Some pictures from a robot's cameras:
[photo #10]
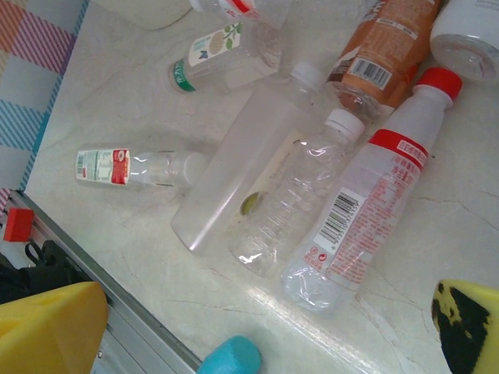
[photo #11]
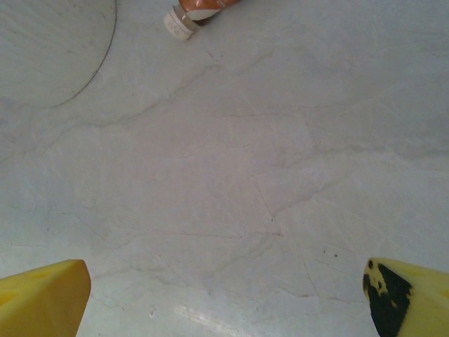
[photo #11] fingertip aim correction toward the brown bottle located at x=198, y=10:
Left 2.5 centimeters and up 9.4 centimeters
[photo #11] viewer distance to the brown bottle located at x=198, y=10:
27.8 centimeters
